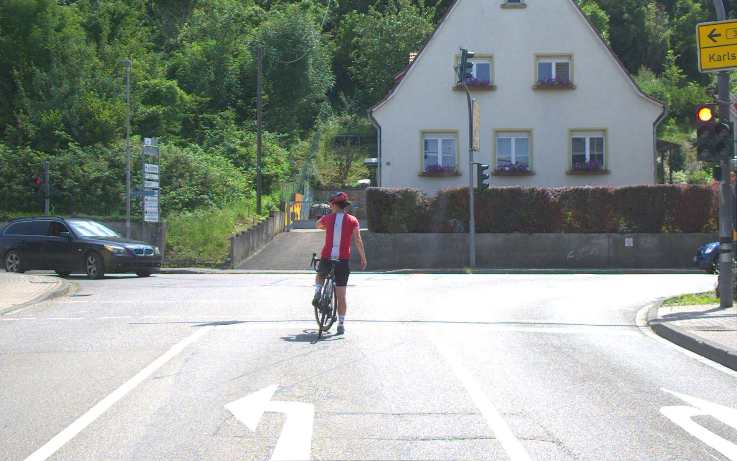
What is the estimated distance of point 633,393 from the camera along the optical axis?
1083 cm

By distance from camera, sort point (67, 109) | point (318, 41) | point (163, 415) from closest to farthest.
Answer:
1. point (163, 415)
2. point (67, 109)
3. point (318, 41)

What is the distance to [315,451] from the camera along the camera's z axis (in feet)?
26.3

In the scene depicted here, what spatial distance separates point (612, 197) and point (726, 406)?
1190 inches

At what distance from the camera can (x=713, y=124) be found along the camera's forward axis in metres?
68.4

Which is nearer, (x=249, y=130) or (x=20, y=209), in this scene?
(x=20, y=209)

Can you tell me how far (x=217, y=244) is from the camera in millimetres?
42287

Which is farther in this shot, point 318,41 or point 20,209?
point 318,41

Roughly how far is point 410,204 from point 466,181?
18.6 ft

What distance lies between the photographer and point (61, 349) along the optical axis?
13875 mm

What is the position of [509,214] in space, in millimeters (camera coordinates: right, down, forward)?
(4420, -338, 40382)

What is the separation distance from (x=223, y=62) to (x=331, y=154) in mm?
6985

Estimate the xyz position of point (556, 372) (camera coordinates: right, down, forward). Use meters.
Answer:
(1.76, 1.34, 12.14)

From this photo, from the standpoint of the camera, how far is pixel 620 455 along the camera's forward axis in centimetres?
819

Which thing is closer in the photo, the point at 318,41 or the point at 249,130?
the point at 249,130

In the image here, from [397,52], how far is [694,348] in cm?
5703

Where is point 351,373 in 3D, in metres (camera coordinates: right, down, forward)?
(-0.13, 1.32, 11.84)

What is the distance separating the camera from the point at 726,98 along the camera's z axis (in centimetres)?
7097

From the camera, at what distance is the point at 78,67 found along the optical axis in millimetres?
48365

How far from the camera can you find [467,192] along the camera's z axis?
133 feet

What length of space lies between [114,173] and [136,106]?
4.48 metres

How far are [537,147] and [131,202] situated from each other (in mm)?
14193

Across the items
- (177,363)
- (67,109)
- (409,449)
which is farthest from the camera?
(67,109)
